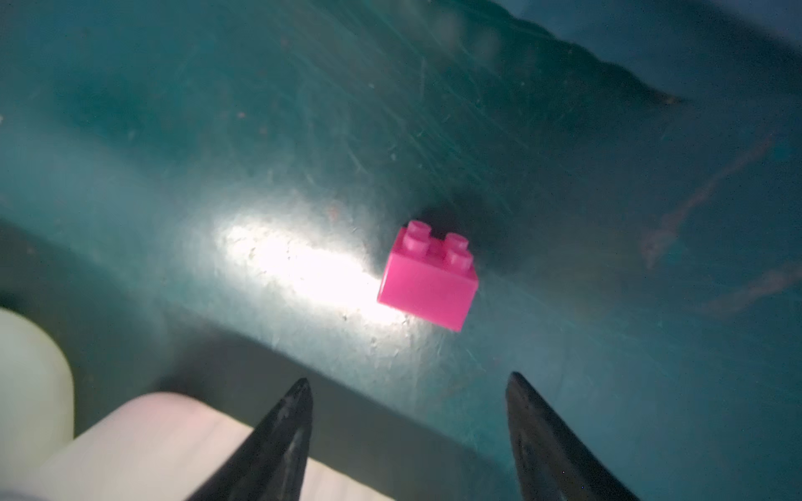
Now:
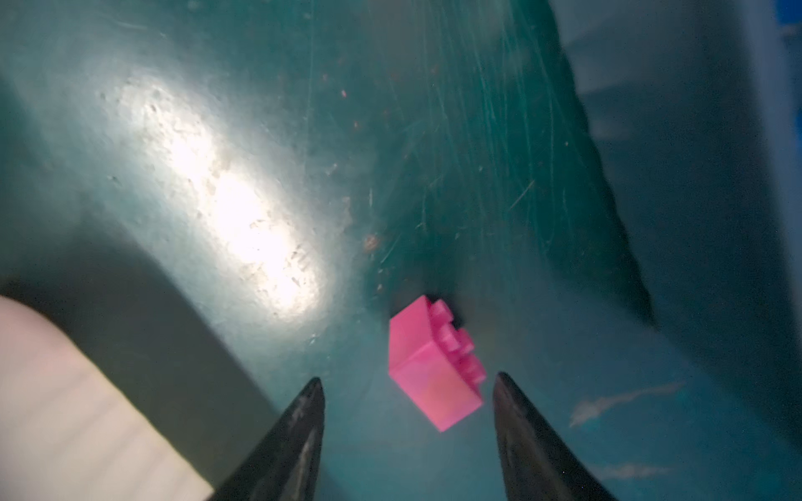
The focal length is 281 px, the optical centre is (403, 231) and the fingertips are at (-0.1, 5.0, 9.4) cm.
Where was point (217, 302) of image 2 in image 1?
[266, 327]
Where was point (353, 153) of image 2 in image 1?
[275, 152]
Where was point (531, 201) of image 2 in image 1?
[434, 76]
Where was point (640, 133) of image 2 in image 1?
out of view
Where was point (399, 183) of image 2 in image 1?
[320, 149]
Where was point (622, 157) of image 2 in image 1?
out of view
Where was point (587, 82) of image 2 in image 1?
out of view
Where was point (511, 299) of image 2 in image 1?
[485, 180]
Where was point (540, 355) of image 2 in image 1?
[558, 214]
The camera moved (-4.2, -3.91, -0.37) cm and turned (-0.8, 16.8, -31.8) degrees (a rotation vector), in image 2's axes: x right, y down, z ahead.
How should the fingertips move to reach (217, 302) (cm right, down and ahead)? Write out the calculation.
In image 1: (266, 327)
Lens distortion: small
With the camera's turn undone = (266, 327) rotated by (0.8, -16.8, 31.8) degrees = (107, 212)
Parallax in x = 107 − 217 = -110 px
Pixels from centre = 107 − 403 = -296 px
Depth = (focal length × move right − pixels from centre × move ahead) / parallax = (281 × (-4.2) − (-296) × (-0.37)) / (-110) = (-1180.2 − 109.52) / (-110) = -1289.72 / (-110) = 11.7 cm
Right of the camera ≈ -7.7 cm
Down from the camera ≈ 2.8 cm
From the fingertips = (right, down, depth) − fingertips = (-7.7, 2.8, 11.7) − (-0.1, 5.0, 9.4) = (-7.6, -2.2, 2.3) cm
Between the fingers? no
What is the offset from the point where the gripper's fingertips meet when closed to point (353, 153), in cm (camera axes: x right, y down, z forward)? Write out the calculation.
In image 1: (275, 152)
Lens distortion: small
With the camera's turn undone = (275, 152) rotated by (0.8, -16.8, 31.8) degrees = (240, 44)
Parallax in x = 240 − 353 = -113 px
Pixels from centre = 240 − 403 = -163 px
Depth = (focal length × move right − pixels from centre × move ahead) / parallax = (281 × (-4.2) − (-163) × (-0.37)) / (-113) = (-1180.2 − 60.31) / (-113) = -1240.51 / (-113) = 11.0 cm
Right of the camera ≈ -2.0 cm
Down from the camera ≈ -2.8 cm
From the fingertips = (right, down, depth) − fingertips = (-2.0, -2.8, 11.0) − (-0.1, 5.0, 9.4) = (-1.9, -7.8, 1.6) cm
Between the fingers? no
